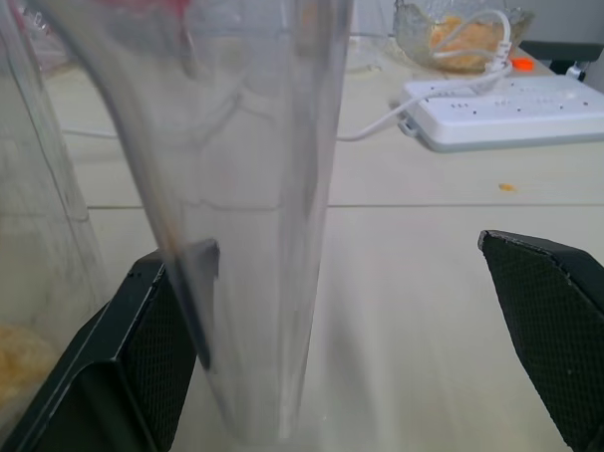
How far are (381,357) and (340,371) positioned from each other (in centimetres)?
2.0

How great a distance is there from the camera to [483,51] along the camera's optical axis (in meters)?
0.458

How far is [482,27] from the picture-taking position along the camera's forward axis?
476 millimetres

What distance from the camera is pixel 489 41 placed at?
0.471 metres

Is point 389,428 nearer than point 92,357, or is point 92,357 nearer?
point 92,357

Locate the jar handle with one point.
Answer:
(243,221)

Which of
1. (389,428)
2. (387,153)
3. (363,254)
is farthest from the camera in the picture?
(387,153)

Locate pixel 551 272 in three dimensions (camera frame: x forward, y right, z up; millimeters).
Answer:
(73, 46, -9)

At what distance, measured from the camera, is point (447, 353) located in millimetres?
177

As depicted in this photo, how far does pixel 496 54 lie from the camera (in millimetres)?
449

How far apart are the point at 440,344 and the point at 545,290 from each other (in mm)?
116

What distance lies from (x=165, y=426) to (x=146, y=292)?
25 millimetres

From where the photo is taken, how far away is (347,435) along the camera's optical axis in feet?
0.484

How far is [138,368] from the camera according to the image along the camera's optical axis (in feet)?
0.199

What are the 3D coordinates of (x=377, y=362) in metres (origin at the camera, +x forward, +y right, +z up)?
(0.172, 0.033, -0.060)

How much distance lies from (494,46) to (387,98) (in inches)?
6.54

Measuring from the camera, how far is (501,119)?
1.097 feet

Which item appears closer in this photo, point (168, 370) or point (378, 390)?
point (168, 370)
